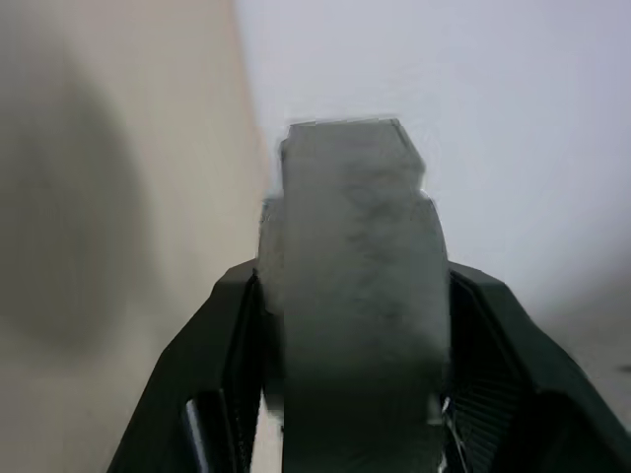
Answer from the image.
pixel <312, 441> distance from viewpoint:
6.7cm
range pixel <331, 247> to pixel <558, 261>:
96.5cm
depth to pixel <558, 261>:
86.7cm
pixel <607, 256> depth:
86.6cm
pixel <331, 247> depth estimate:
7.1cm
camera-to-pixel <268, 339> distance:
7.5cm
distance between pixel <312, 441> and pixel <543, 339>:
4.3cm
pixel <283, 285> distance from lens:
7.0cm
